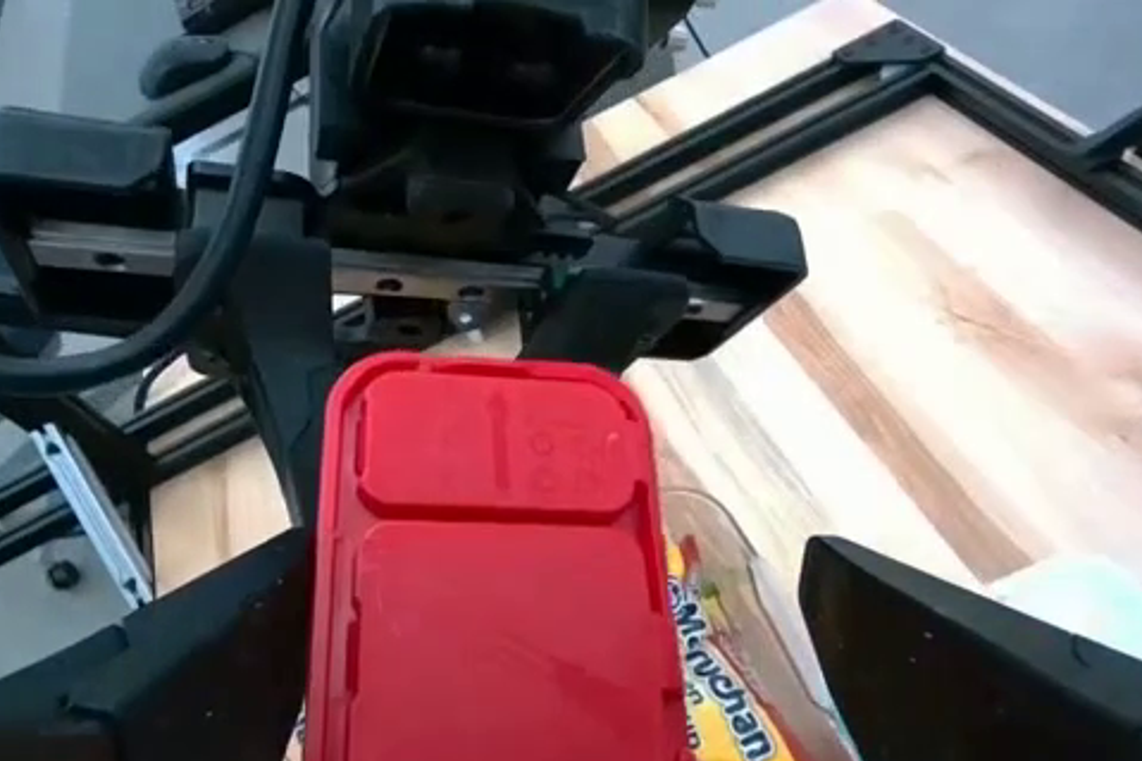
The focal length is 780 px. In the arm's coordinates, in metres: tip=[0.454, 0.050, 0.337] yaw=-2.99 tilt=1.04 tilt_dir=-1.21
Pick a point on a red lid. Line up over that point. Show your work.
Red lid: pixel (485, 595)
Where the gripper would land: (572, 564)
Error right in the image ≈ -0.009 m
Error up in the image ≈ -0.010 m
Image right, in the arm's axes = (cos(yaw), sin(yaw)) = (cos(-2.99), sin(-2.99)) = (-0.989, -0.151)
Image up, in the arm's axes = (-sin(yaw), cos(yaw)) = (0.151, -0.989)
Move = error right * image right + error up * image up = -0.009 * (-0.989, -0.151) + (-0.010) * (0.151, -0.989) = (0.007, 0.011) m
Target = tip + move = (0.454, 0.050) + (0.007, 0.011) = (0.461, 0.061) m
Distance to move = sqrt(0.007^2 + 0.011^2) = 0.013 m
Already lined up (within 0.02 m)? 0.013 < 0.02, so yes
